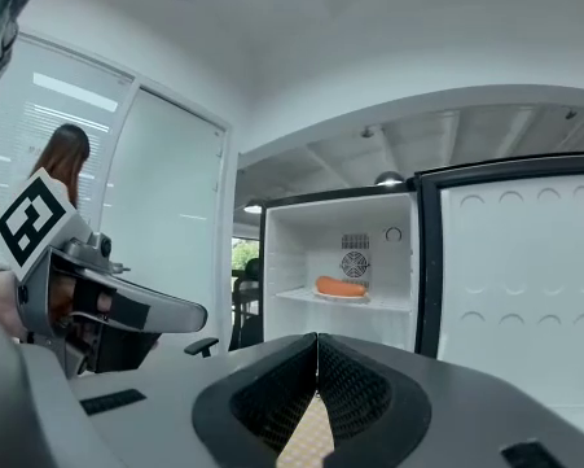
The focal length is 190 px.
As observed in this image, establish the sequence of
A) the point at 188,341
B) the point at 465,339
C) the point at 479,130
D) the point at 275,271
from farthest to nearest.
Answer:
the point at 479,130
the point at 188,341
the point at 275,271
the point at 465,339

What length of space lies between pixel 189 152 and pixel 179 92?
53.0cm

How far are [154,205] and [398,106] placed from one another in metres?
1.934

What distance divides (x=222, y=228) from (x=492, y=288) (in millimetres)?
1840

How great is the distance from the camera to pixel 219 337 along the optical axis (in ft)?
5.389

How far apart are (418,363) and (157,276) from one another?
5.626ft

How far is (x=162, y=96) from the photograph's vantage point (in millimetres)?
1293

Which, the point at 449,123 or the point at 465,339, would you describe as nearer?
the point at 465,339

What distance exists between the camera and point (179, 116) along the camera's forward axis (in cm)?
147.8

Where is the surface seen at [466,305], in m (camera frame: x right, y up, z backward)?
(0.256, -0.106, -0.212)

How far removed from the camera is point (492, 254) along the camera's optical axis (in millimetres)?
193

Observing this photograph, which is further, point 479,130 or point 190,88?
point 479,130

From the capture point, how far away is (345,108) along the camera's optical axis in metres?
1.327

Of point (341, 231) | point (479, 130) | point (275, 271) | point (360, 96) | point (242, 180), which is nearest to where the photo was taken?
point (275, 271)

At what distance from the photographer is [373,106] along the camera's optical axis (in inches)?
47.09

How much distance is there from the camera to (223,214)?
1.790 m

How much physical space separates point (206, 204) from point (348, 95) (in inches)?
59.56

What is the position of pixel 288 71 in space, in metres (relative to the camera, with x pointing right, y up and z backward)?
(-0.091, 1.747, -1.790)

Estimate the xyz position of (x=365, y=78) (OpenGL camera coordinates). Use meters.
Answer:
(0.542, 1.240, -1.244)

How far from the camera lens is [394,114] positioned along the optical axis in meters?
1.209

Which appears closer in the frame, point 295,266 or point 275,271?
point 275,271

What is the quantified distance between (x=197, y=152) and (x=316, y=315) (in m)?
1.715

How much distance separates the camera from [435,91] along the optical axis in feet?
3.008
